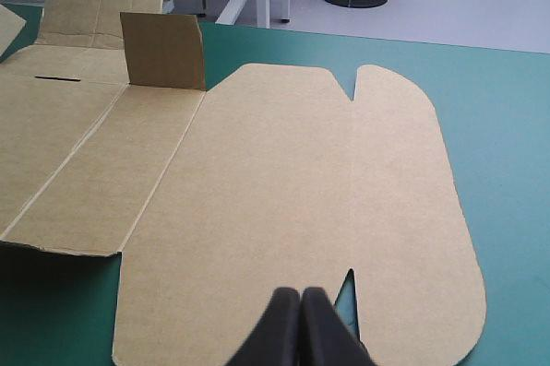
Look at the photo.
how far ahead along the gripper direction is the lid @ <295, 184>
11.8 inches more.
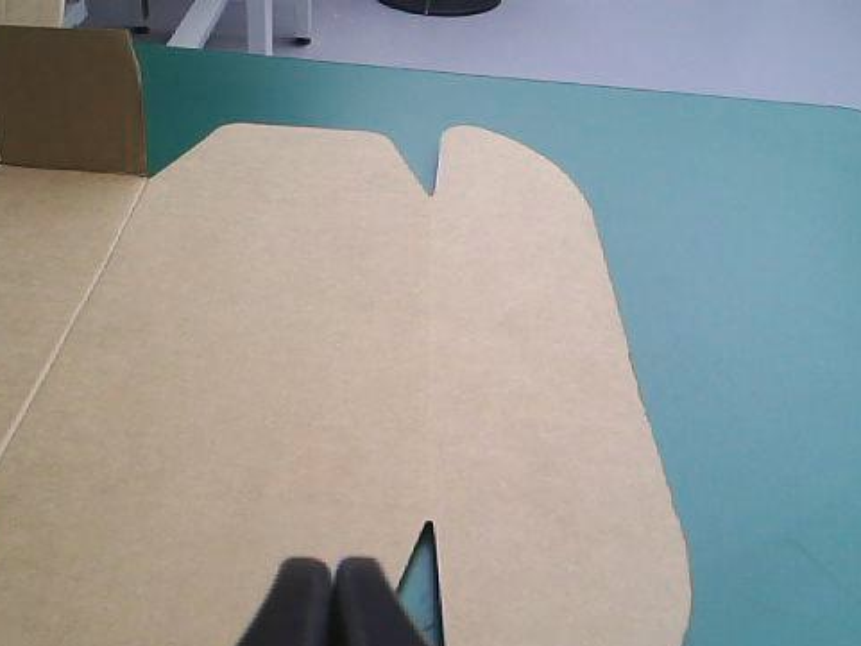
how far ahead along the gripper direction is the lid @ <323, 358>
11.8 inches more.
